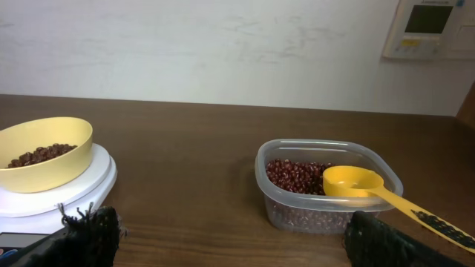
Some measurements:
**How far is it, along the gripper's heading, from the fingertips to the pale yellow bowl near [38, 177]? Use centimetres.**
14.4 centimeters

**Is the pale yellow bowl leftwards compared to the claw?**
Yes

**Determine how far the end effector tips are from the white scale near [30, 215]. Use centimetres.**
29.0 centimeters

